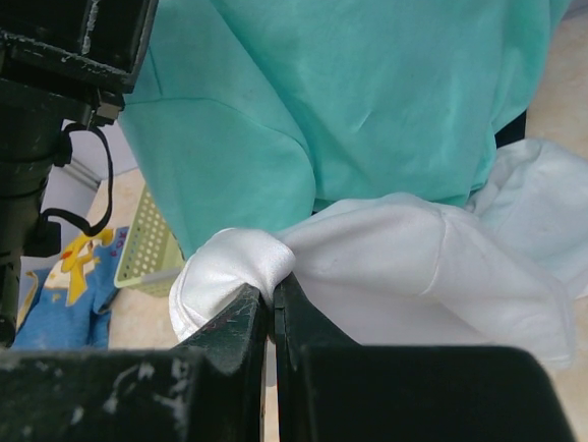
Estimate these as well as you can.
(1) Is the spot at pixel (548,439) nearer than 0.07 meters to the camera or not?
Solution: yep
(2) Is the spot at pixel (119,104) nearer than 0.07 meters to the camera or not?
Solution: nope
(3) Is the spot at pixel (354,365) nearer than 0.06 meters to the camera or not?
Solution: yep
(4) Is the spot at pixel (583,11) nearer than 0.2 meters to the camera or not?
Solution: nope
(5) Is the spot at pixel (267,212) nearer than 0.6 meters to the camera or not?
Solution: yep
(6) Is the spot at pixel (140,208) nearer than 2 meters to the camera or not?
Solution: yep
